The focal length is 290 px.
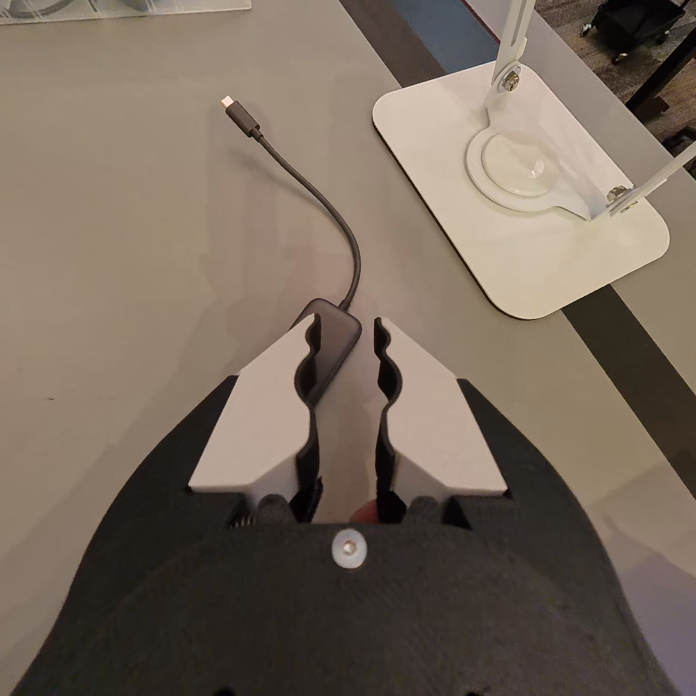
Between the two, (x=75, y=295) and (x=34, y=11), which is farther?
(x=34, y=11)

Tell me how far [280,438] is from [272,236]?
0.177 metres

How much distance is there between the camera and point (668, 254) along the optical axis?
22.8 cm

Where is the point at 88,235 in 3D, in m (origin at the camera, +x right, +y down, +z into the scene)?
(-0.180, -0.078, 0.203)

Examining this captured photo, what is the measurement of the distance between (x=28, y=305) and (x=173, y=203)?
0.113m

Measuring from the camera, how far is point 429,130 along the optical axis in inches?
9.56

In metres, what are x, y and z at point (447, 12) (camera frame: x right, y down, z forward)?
(0.099, -0.335, 0.291)

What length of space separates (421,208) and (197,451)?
0.225 meters

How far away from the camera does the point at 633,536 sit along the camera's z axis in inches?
6.76

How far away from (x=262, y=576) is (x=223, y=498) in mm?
20

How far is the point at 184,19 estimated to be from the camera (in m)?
0.265

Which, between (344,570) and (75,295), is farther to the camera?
(75,295)

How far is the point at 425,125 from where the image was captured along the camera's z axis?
24.4 cm

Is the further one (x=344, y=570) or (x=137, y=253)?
(x=137, y=253)

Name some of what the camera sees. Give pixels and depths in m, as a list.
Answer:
- dark grey hub [331,339]: 0.182 m
- loose USB-C plug [241,115]: 0.206 m
- grey table [113,226]: 0.206 m

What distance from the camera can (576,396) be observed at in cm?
19.3

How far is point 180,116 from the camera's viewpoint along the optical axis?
23.6 centimetres

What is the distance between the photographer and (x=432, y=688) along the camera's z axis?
1.44 inches
